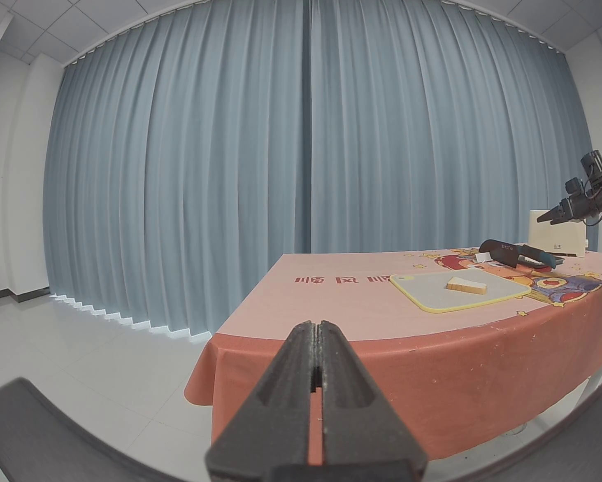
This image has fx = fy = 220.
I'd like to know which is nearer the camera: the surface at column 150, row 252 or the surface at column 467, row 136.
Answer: The surface at column 467, row 136
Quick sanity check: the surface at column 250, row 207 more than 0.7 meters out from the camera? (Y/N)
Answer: Y
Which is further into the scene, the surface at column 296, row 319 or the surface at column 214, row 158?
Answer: The surface at column 214, row 158
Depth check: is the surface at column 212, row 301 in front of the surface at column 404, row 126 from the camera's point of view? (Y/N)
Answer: N
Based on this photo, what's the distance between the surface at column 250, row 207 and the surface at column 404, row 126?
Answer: ~1.1 meters
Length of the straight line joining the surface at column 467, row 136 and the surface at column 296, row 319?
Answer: ~1.7 meters
